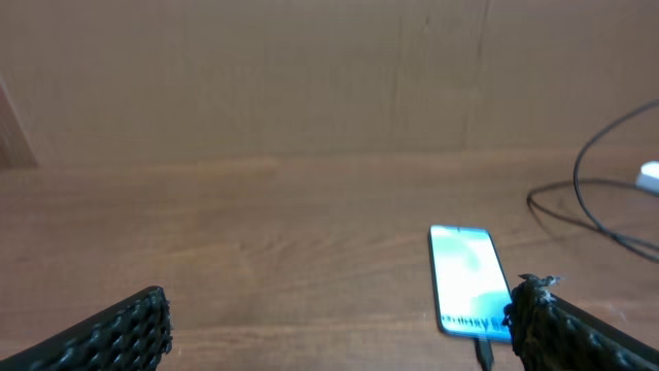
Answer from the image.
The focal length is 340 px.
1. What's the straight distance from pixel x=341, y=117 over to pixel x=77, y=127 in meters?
0.473 m.
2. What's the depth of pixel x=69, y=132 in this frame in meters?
0.594 m.
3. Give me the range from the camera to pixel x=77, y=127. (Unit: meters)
0.591 m.
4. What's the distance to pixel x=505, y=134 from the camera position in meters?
0.661 m.
